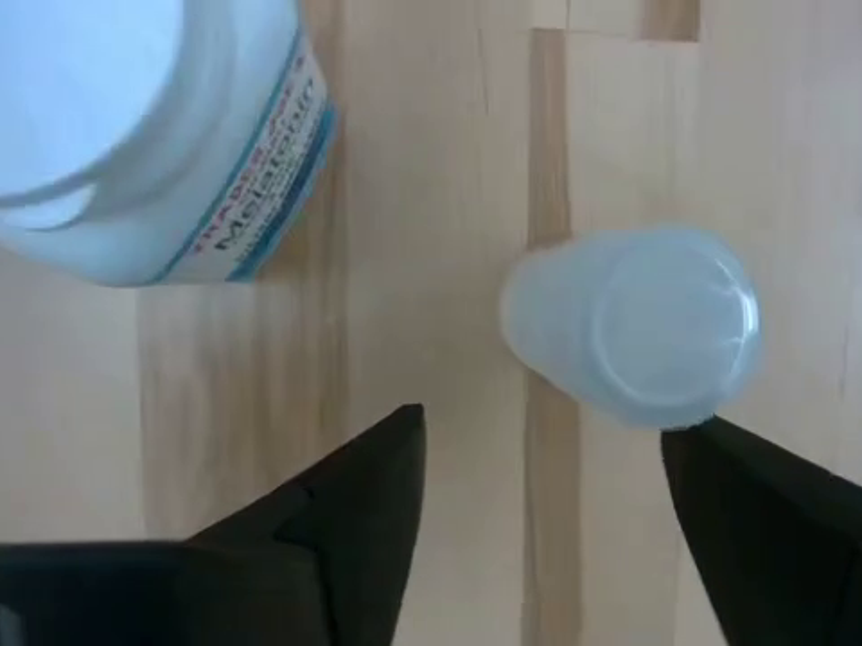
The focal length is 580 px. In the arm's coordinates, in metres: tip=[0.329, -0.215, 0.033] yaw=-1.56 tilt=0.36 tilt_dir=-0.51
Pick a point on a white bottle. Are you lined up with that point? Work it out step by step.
White bottle: pixel (123, 117)
Spot straight below the gripper: (504, 399)
Gap right in the image ≈ -0.053 m
Gap up in the image ≈ 0.041 m
Image right, in the arm's axes = (cos(yaw), sin(yaw)) = (cos(-1.56), sin(-1.56)) = (0.011, -1.000)
Image up, in the arm's axes = (-sin(yaw), cos(yaw)) = (1.000, 0.011)
Move = gap right × image right + gap up × image up = -0.053 × (0.011, -1.000) + 0.041 × (1.000, 0.011) = (0.040, 0.053) m
Goal = tip + move = (0.329, -0.215) + (0.040, 0.053) = (0.369, -0.162) m
Length of the move = √(0.040² + 0.053²) = 0.066 m
Lined up (within 0.02 m)? 0.066 ≥ 0.02, so no
